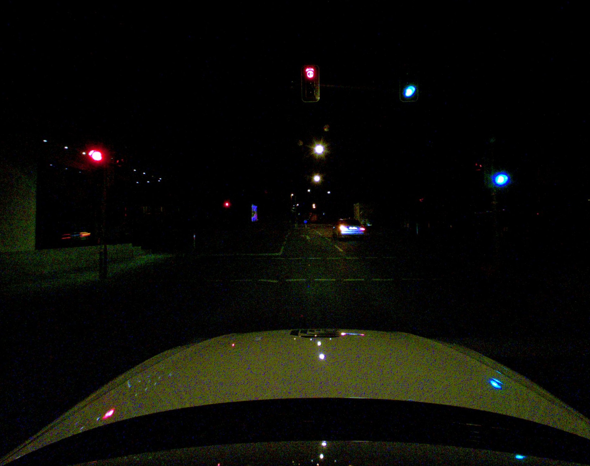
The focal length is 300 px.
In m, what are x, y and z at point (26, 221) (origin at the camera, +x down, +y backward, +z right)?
(-0.27, -7.46, -6.24)

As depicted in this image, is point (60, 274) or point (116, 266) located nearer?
point (60, 274)

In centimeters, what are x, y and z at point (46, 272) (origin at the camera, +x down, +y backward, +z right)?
(97, -802, -619)

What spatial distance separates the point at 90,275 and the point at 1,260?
1710 millimetres

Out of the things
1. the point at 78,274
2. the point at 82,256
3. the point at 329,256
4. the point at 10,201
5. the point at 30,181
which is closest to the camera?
the point at 10,201

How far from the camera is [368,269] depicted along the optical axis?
28.4ft

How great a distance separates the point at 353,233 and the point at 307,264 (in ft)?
31.3

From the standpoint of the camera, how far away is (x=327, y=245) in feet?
54.6

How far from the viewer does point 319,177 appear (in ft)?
158

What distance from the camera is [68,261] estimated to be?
28.5ft

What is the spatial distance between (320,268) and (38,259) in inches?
283

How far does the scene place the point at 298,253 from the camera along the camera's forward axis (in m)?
12.9

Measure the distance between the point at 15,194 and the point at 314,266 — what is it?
755 cm

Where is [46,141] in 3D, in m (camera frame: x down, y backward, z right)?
(-1.98, -6.82, -5.40)

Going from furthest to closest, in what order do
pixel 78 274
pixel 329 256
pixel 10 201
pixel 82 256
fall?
pixel 329 256 → pixel 82 256 → pixel 78 274 → pixel 10 201

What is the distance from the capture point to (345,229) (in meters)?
18.9

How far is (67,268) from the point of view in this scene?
28.5ft

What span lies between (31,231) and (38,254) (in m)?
0.61

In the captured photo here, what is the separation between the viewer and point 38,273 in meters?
7.83

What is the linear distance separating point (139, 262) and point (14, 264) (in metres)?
3.36

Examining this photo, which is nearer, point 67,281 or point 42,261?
point 67,281

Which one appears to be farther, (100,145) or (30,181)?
(100,145)

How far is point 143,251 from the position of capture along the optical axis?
12.2m
